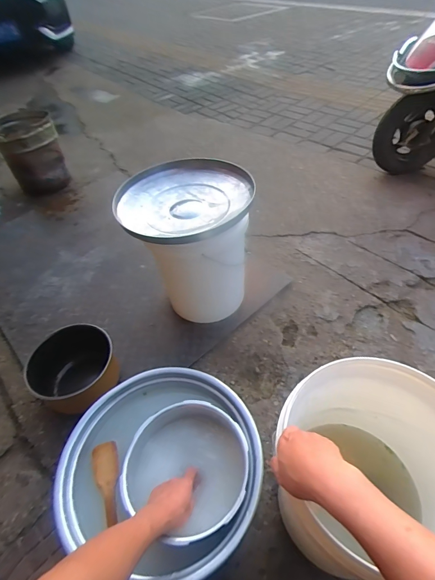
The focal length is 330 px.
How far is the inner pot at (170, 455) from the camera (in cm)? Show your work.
Edges: (184, 400), (184, 545)
Real size ≈ 30.9 cm
Apparent size = 545 − 400 = 145 px
Distance = focal length × real size ÷ apparent size = 330 × 30.9 ÷ 145 = 70.3 cm
